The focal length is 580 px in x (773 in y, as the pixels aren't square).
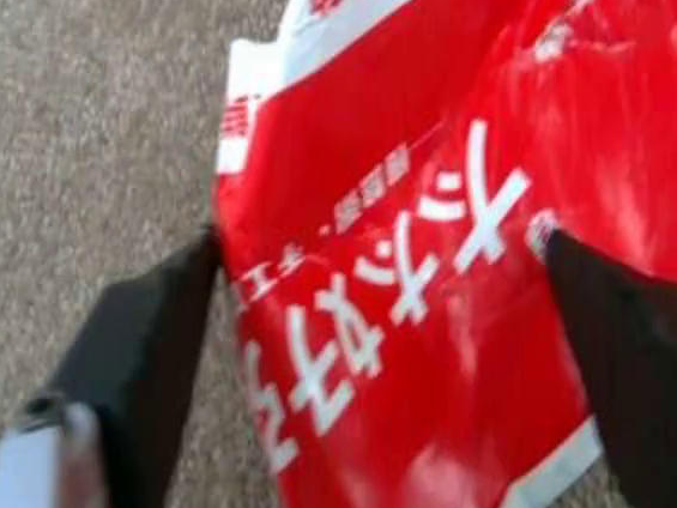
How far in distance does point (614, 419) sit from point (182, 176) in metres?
0.126

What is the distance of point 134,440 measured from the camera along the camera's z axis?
8.4 cm

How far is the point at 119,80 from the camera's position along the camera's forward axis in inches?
7.43

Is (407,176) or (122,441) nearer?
(122,441)

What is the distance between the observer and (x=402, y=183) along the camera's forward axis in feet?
0.472

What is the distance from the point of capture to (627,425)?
0.100 meters

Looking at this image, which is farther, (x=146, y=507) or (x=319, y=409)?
(x=319, y=409)

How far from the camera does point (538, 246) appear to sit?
133 millimetres

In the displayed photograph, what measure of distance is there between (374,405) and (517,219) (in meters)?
0.046

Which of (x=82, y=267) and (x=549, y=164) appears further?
(x=82, y=267)

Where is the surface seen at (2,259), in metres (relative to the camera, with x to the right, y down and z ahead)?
(-0.100, 0.001, 0.174)

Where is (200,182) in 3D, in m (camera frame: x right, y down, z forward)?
(-0.041, -0.016, 0.173)

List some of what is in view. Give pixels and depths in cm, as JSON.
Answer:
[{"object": "red wrapper", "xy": [490, 262], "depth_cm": 13.3}]

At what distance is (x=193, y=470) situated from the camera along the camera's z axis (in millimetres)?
148

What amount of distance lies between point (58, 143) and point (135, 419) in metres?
0.124

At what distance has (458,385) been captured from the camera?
0.126 meters

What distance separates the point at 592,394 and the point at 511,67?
0.065 metres

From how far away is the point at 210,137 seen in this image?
178mm
